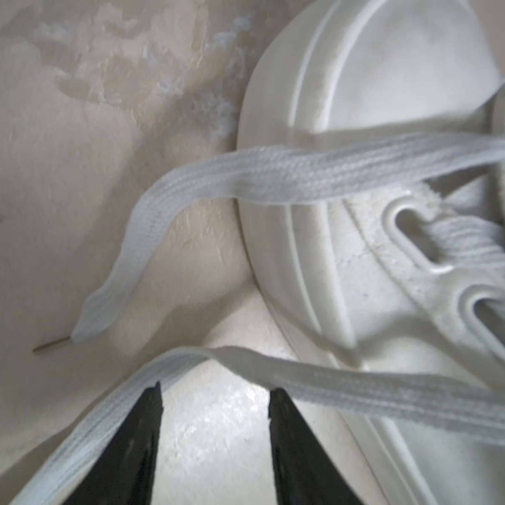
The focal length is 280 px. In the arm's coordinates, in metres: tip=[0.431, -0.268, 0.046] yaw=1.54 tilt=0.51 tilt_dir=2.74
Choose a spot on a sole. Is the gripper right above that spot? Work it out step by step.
Sole: at (286, 244)
Spot straight below the gripper: (199, 371)
Gap right in the image ≈ 0.024 m
Gap up in the image ≈ 0.051 m
Image right, in the arm's axes = (cos(yaw), sin(yaw)) = (cos(1.54), sin(1.54)) = (0.031, 1.000)
Image up, in the arm's axes = (-sin(yaw), cos(yaw)) = (-1.000, 0.031)
Move = gap right * image right + gap up * image up = 0.024 * (0.031, 1.000) + 0.051 * (-1.000, 0.031) = (-0.050, 0.026) m
New position = tip + move = (0.431, -0.268) + (-0.050, 0.026) = (0.381, -0.242) m
Length of the move = sqrt((-0.050)^2 + 0.026^2) = 0.056 m
Lined up (within 0.02 m)? 0.056 >= 0.02, so no
